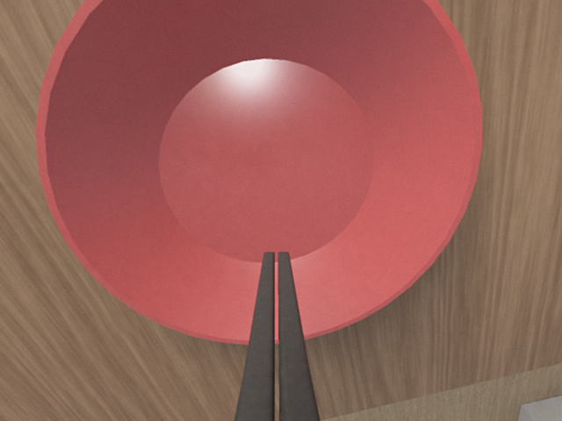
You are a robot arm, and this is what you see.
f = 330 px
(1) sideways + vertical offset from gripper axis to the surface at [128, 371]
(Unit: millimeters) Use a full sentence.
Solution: Before approaching the surface at [128, 371], the arm must first move 93 millimeters to the left and 119 millimeters down.
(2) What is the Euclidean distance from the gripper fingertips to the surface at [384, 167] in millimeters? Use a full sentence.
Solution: The distance separating the surface at [384, 167] from the fingertips is 74 millimeters.
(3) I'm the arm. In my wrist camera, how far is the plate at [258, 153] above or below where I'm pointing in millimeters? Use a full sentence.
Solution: The up/down move of the end effector in its own frame that lines it up with the plate is 20 millimeters up.
